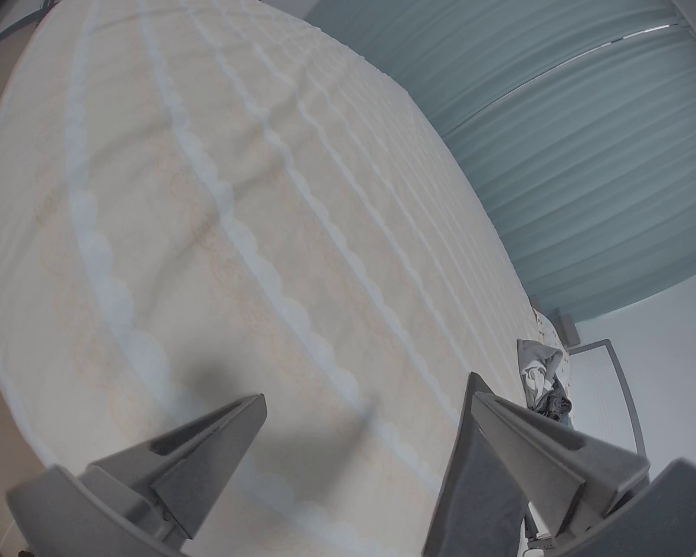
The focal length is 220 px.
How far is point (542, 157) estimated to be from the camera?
3.162ft

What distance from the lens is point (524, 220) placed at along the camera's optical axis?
118.3 cm

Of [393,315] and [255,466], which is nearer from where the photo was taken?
[255,466]

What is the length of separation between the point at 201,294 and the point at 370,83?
69.1 centimetres

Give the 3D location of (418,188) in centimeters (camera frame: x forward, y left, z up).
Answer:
(37.3, -12.2, 16.1)

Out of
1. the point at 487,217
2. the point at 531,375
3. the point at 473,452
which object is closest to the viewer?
the point at 473,452

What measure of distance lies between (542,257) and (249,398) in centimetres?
176.4

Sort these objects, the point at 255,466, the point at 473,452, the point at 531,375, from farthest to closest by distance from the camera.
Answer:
the point at 531,375 → the point at 473,452 → the point at 255,466

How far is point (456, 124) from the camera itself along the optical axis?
1162mm

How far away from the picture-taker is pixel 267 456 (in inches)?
3.45

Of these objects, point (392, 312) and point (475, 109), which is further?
point (475, 109)

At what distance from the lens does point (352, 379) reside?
0.463ft

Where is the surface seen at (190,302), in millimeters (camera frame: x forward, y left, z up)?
(96, 76, -11)

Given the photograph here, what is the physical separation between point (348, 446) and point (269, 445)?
0.051 m

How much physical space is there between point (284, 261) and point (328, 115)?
230mm

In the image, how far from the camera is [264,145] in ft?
0.543

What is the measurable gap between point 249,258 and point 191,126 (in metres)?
0.107

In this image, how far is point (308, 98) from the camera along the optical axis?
0.239m

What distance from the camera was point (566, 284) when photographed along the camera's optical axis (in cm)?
116.5

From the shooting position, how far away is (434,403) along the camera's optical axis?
18.6 cm

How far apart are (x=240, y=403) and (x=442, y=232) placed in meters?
0.376

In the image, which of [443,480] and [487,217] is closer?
[443,480]

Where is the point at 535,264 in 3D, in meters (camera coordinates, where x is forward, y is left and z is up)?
(1.247, -1.287, 0.111)
